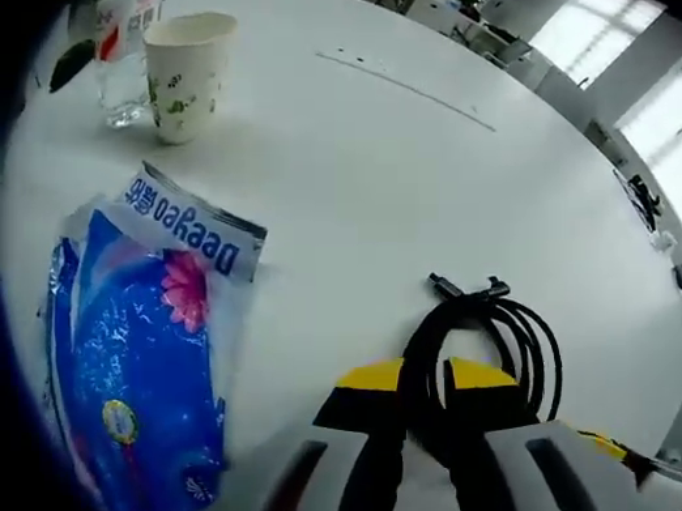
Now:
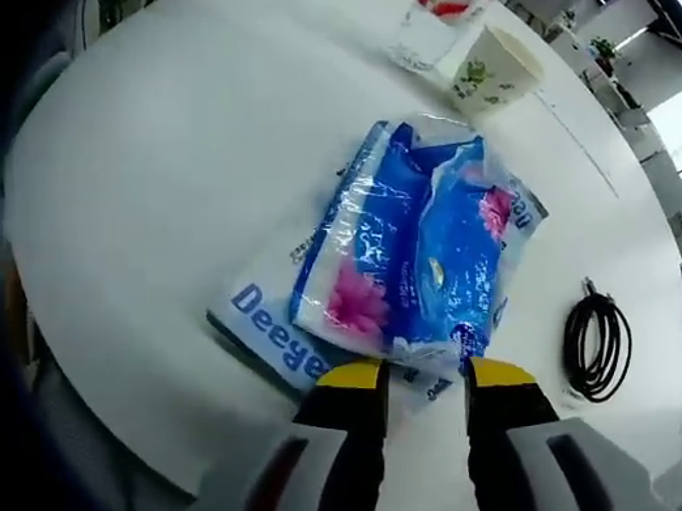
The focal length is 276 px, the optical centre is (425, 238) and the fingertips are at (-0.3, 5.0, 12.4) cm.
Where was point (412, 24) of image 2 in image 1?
[106, 79]
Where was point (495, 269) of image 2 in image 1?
[208, 364]
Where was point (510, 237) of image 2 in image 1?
[218, 294]
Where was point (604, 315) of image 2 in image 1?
[489, 318]
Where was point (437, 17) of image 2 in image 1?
[107, 61]
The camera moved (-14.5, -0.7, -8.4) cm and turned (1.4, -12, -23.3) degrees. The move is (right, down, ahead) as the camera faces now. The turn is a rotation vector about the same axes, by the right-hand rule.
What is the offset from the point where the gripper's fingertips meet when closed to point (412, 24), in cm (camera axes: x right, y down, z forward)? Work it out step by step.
Same point in image 1: (106, 79)
Lens distortion: too large to triangulate
Estimated depth ~ 18.5 cm
Right of the camera ~ -1.2 cm
Down from the camera ~ -18.5 cm
Offset = (right, down, depth) - fingertips = (-1.2, -18.5, 18.5) - (-0.3, 5.0, 12.4) = (-0.9, -23.5, 6.1) cm
Between the fingers? no
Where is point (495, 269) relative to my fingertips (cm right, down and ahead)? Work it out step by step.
Same point in image 1: (208, 364)
Lens distortion: too large to triangulate
Estimated depth ~ 17.9 cm
Right of the camera ~ 4.7 cm
Down from the camera ~ 2.1 cm
Offset = (right, down, depth) - fingertips = (4.7, 2.1, 17.9) - (-0.3, 5.0, 12.4) = (5.0, -2.9, 5.5) cm
Between the fingers? no
